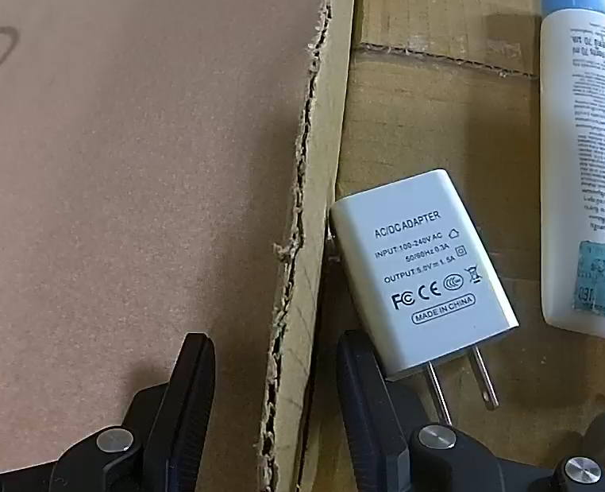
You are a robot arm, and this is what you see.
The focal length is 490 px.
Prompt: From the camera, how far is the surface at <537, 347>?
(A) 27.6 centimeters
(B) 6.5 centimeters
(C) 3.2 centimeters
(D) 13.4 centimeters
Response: D

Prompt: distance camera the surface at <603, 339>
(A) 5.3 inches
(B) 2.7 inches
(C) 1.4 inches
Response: A

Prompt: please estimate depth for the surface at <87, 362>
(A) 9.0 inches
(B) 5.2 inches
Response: B

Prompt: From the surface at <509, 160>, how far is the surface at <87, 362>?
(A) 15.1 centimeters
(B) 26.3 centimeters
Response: A

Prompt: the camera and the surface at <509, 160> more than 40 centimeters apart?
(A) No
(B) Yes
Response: A

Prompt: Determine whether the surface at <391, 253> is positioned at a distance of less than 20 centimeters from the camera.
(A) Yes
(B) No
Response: A

